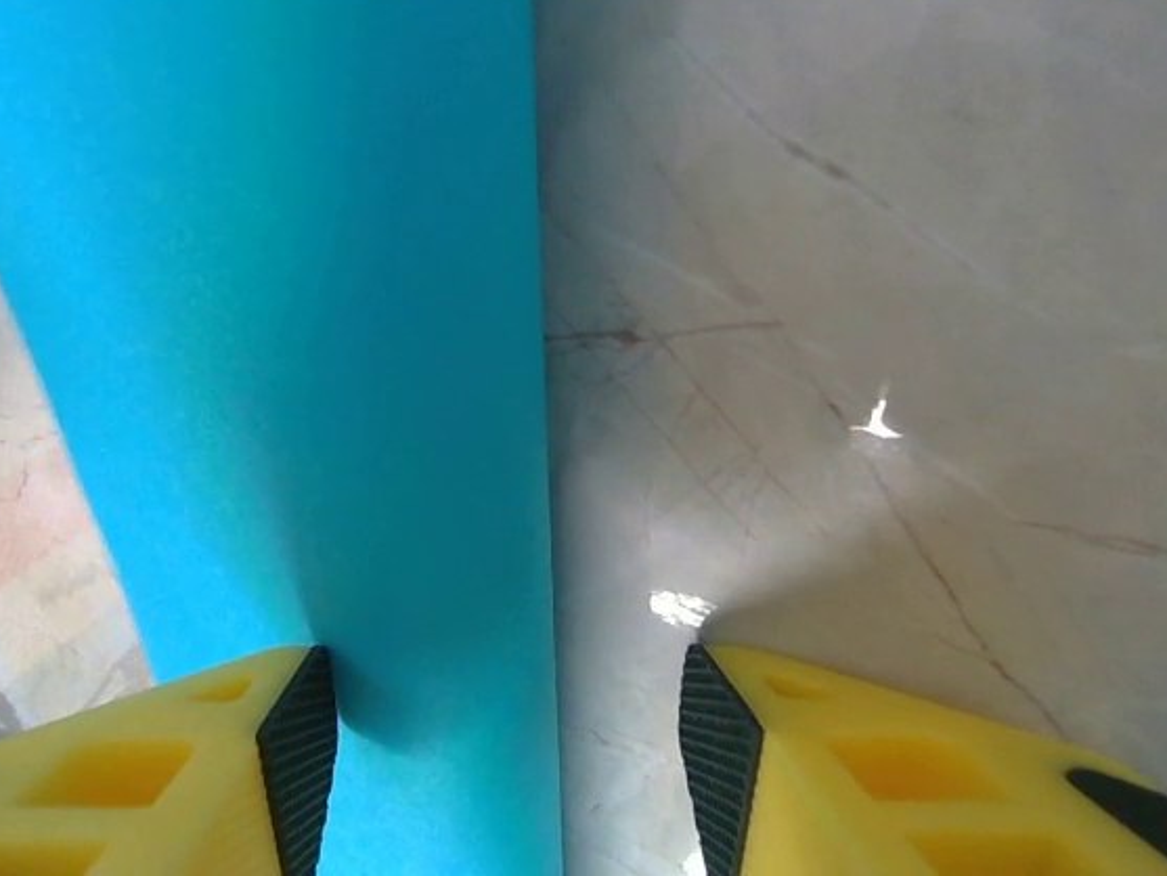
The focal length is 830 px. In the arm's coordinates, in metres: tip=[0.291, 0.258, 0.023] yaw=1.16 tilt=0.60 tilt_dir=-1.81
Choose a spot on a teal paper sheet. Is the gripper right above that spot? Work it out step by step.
Teal paper sheet: pixel (231, 99)
Going straight down, the gripper lands at: (542, 640)
Error right in the picture ≈ -0.032 m
Error up in the picture ≈ 0.060 m
Picture right, in the arm's axes = (cos(yaw), sin(yaw)) = (cos(1.16), sin(1.16)) = (0.399, 0.917)
Picture up, in the arm's axes = (-sin(yaw), cos(yaw)) = (-0.917, 0.399)
Move = error right * picture right + error up * picture up = -0.032 * (0.399, 0.917) + 0.060 * (-0.917, 0.399) = (-0.068, -0.005) m
New position = tip + move = (0.291, 0.258) + (-0.068, -0.005) = (0.223, 0.253) m
Length of the move = sqrt((-0.068)^2 + (-0.005)^2) = 0.068 m
Lined up (within 0.02 m)? 0.068 >= 0.02, so no
